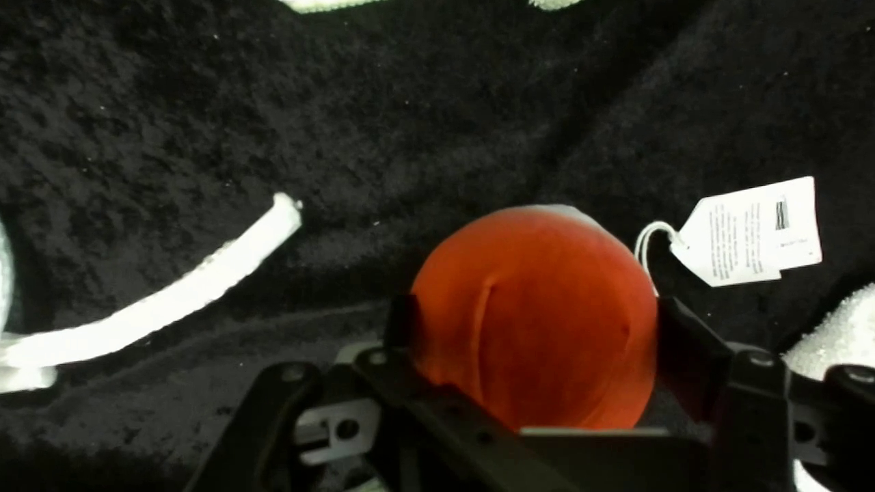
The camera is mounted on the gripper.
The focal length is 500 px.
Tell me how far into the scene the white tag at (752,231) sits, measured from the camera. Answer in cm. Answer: It's about 18 centimetres away.
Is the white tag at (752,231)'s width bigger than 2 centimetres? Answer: Yes.
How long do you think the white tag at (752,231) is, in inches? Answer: My estimate is 2 inches.
